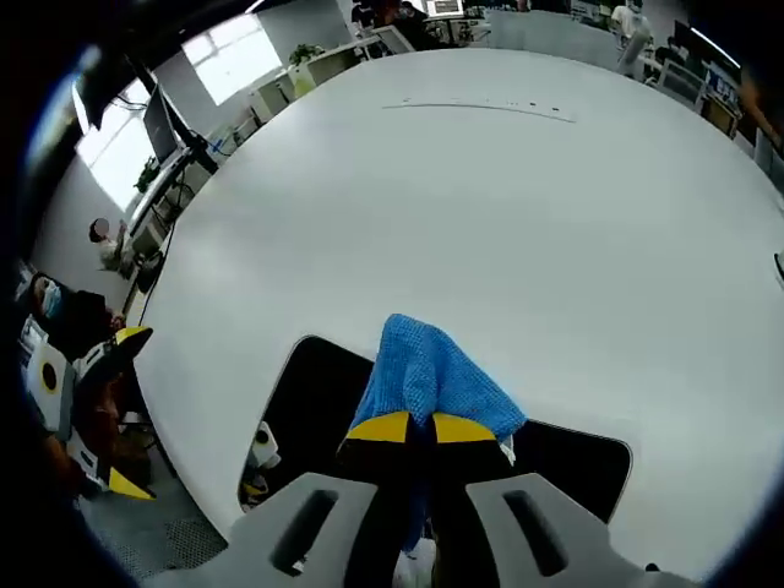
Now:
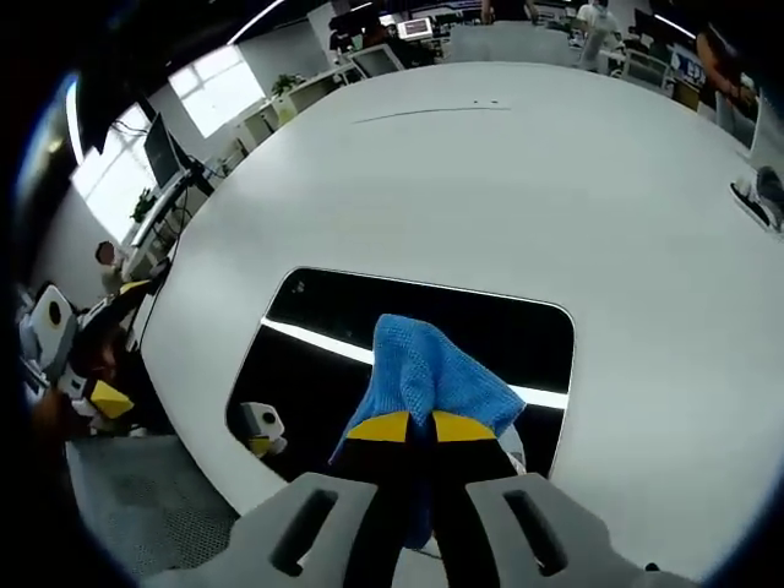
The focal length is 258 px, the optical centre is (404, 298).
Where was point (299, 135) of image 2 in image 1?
[313, 116]
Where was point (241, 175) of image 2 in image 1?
[244, 158]
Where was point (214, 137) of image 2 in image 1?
[227, 105]
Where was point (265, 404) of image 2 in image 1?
hidden
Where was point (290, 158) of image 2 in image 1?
[301, 145]
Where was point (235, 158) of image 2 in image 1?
[247, 127]
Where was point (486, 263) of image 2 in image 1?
[556, 377]
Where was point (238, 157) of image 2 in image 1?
[250, 126]
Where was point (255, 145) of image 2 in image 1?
[269, 115]
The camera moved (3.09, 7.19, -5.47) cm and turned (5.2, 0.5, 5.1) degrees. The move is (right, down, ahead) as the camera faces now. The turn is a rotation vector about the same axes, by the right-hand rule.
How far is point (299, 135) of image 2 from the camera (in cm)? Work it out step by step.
Same point in image 1: (313, 116)
Lens distortion: too large to triangulate
Estimated depth ≈ 50.3 cm
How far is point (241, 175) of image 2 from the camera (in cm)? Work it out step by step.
Same point in image 1: (244, 158)
Lens distortion: too large to triangulate
Estimated depth ≈ 49.1 cm
